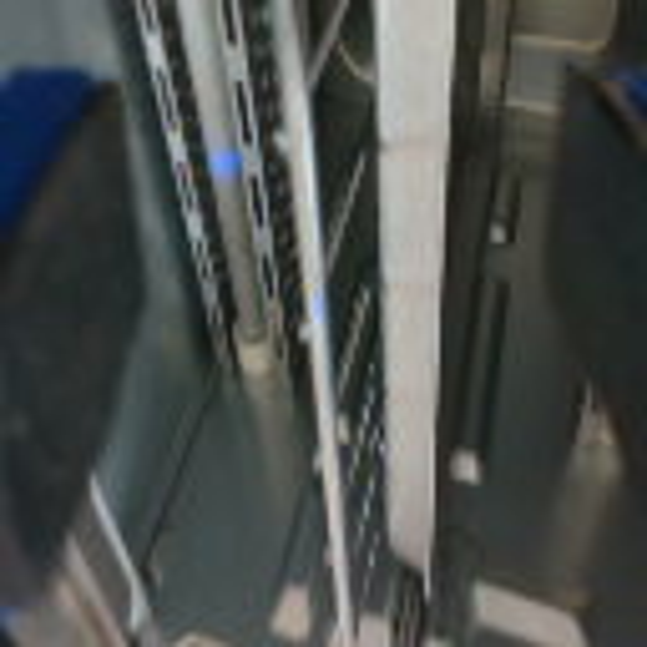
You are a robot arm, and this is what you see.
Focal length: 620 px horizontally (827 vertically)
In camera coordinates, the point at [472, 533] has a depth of 19.9 centimetres.
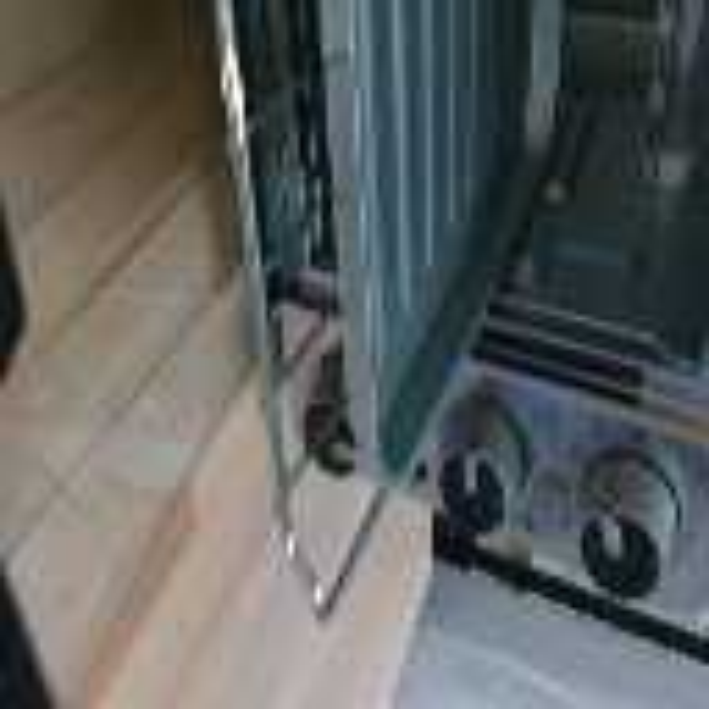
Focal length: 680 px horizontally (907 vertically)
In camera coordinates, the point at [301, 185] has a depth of 29.9 centimetres.
